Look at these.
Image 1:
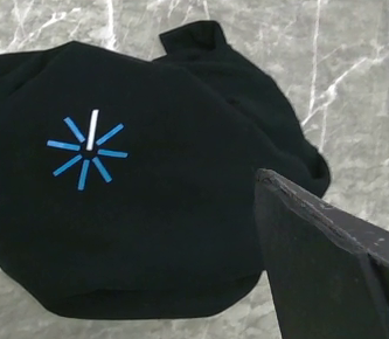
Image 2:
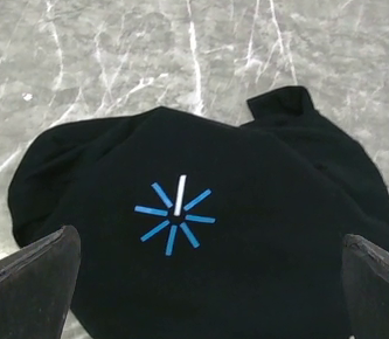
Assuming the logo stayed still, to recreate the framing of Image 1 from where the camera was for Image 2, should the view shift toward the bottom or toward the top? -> toward the bottom
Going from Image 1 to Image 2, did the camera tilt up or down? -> up
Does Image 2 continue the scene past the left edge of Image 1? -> yes
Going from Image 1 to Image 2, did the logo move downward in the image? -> yes
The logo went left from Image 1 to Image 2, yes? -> no
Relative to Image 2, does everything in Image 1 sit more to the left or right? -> left
